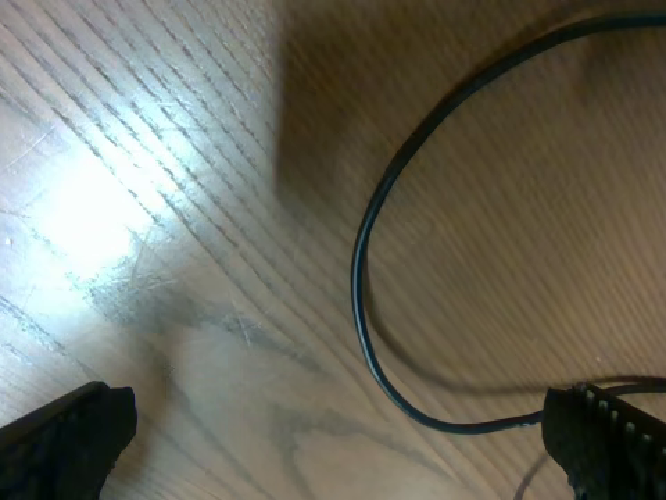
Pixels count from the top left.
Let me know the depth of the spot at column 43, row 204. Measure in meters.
roughly 0.164 meters
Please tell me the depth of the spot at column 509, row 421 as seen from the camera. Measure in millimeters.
roughly 225 millimeters
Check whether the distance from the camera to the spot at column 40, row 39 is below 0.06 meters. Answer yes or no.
no
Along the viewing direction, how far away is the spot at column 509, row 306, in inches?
roughly 7.7 inches
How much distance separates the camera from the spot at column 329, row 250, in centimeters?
roughly 17.8 centimeters
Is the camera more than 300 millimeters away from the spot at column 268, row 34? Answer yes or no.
no
